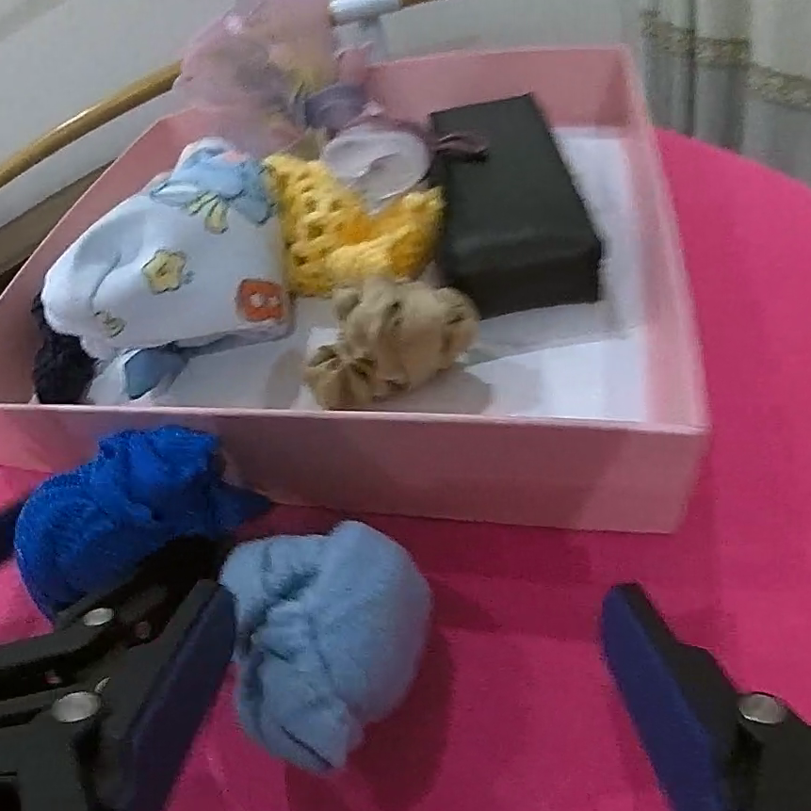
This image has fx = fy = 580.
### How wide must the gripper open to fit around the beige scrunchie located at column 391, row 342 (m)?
Around 0.036 m across.

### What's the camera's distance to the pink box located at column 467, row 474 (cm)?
It's roughly 13.7 cm from the lens.

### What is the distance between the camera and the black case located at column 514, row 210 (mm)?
190 mm, roughly.

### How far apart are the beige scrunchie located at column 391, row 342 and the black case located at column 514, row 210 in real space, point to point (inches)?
It comes to 2.8 in.

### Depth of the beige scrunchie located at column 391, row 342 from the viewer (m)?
It's about 0.167 m away.

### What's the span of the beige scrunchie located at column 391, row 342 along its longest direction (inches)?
2.2 in end to end.

